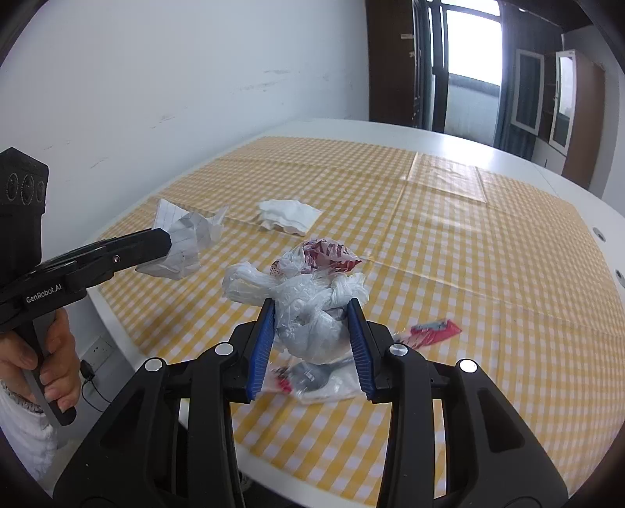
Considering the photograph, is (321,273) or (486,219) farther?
(486,219)

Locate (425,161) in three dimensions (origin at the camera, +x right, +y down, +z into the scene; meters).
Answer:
(0.319, -0.240, 0.587)

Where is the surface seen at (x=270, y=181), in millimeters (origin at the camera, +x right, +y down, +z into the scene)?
(-93, -153, 539)

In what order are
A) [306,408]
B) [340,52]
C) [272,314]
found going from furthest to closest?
[340,52] → [306,408] → [272,314]

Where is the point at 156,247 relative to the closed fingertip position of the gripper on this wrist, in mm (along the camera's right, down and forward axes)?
(-106, -37, 11)

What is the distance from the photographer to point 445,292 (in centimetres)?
26.0

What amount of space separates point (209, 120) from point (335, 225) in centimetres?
68.6

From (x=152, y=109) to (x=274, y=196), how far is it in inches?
20.50

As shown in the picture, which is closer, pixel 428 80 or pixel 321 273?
pixel 321 273

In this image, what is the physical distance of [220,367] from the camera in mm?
70

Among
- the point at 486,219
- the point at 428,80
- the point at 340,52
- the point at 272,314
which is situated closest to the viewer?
the point at 272,314

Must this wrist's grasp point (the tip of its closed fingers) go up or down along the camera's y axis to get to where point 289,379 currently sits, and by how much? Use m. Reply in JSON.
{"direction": "down", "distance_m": 0.080}

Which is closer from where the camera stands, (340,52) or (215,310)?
(215,310)

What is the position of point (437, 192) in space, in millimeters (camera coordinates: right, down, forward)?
(269, -117, 450)

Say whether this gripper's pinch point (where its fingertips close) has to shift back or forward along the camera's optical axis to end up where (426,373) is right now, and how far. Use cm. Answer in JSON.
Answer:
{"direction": "back", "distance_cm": 6.5}

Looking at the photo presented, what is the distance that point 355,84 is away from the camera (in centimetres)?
165.6

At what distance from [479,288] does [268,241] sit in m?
0.32

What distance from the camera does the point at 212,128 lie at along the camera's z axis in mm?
760

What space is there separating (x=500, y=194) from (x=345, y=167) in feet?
1.35

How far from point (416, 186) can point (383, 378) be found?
48.6 centimetres

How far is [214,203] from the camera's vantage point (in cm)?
48.7

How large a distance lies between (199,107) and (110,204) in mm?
443

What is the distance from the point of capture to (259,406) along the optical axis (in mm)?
179

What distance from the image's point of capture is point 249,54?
737 mm

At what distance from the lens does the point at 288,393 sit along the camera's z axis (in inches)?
7.40

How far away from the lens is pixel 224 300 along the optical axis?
11.39 inches

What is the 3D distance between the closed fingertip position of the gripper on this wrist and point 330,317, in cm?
1.5
